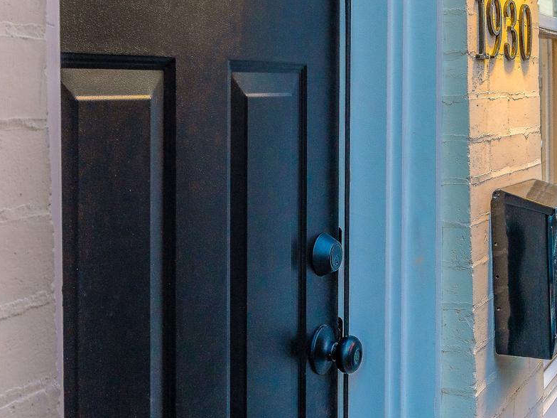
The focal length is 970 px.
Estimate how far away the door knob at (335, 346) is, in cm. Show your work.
Endpoints: (339, 318), (340, 372)
Real span ≈ 7.8 cm
Apparent span = √((340 − 339)² + (372 − 318)²) = 54 px
Distance from the camera = focal length × real span / apparent span = 970 × 7.8 / 54 = 140.1 cm
